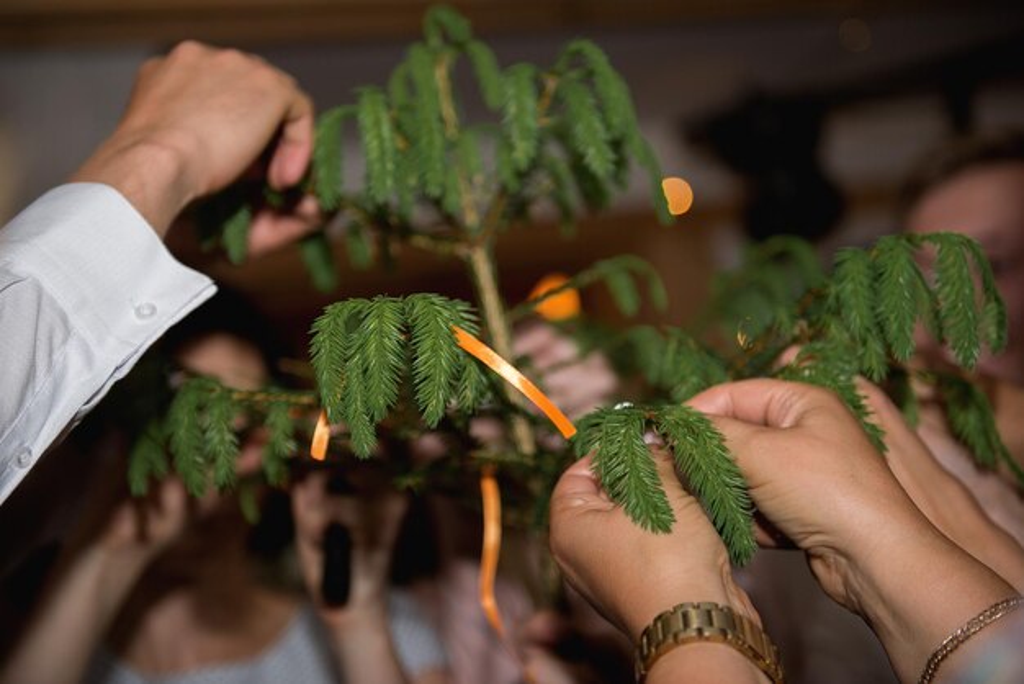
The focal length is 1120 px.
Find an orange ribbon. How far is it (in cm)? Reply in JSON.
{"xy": [489, 547], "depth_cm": 67.8}
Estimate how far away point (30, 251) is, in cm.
57.6
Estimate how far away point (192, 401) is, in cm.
65.3
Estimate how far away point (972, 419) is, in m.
0.671
